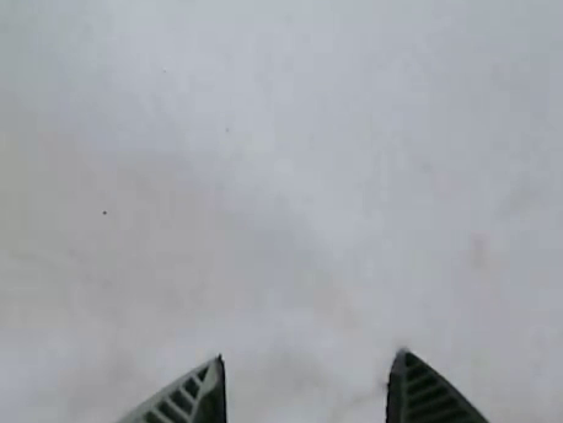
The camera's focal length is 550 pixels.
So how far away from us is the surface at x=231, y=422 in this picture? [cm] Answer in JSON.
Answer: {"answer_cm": 14.3}
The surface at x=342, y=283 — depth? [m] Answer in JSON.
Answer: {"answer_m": 0.145}
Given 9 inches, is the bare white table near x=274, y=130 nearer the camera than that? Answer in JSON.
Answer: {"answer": true}
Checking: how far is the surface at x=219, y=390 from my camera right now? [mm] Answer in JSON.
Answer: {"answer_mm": 106}
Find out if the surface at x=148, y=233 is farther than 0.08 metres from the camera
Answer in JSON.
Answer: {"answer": true}
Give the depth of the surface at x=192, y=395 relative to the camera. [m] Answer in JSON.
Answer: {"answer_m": 0.100}
